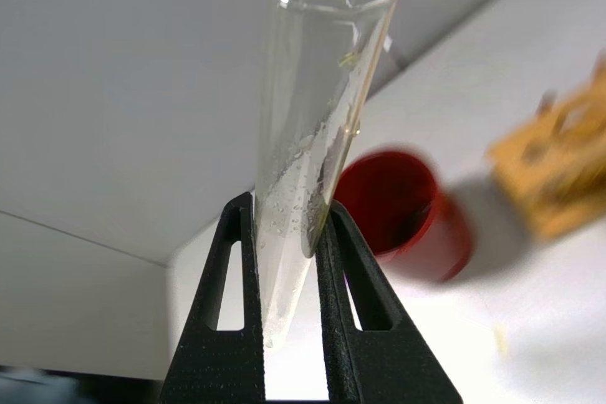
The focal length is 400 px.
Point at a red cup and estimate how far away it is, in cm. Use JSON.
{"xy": [408, 217], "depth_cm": 33.6}
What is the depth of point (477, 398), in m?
0.266
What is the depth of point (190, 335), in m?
0.082
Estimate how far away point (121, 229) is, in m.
0.530
